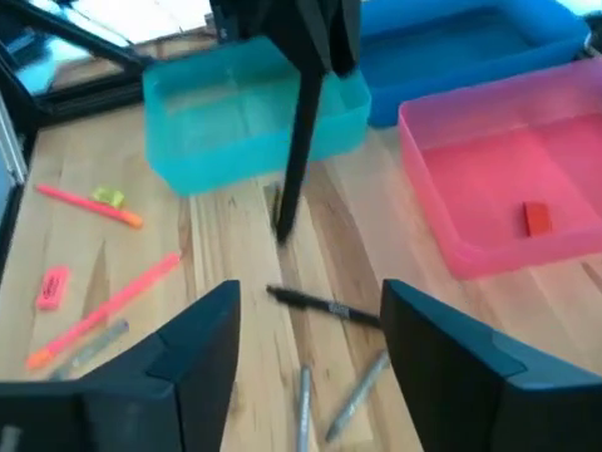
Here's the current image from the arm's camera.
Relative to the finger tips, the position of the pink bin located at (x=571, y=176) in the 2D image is higher.
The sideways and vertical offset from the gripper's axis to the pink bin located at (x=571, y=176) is 29.4 centimetres to the right and 4.2 centimetres down.
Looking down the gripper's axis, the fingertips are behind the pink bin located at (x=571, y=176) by 31.6 centimetres.
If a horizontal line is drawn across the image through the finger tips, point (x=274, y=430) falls below it.
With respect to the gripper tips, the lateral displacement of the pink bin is 29.4 centimetres to the right.
